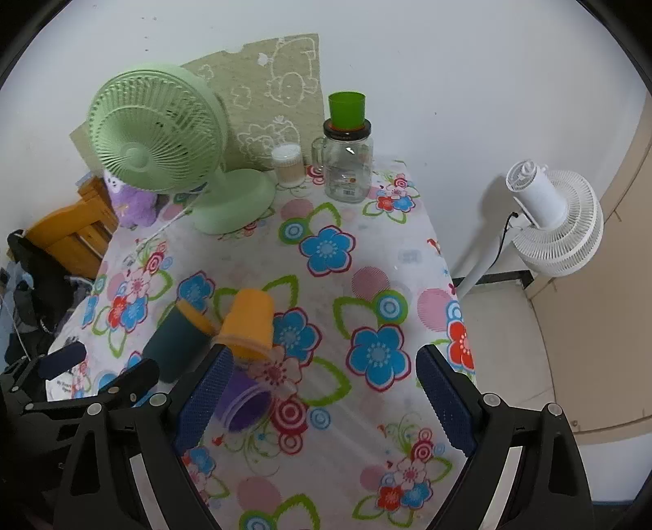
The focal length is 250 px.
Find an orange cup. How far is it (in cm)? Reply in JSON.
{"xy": [248, 326], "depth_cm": 26.2}
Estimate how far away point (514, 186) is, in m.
0.400
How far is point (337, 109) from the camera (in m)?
0.290
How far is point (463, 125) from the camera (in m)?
0.414
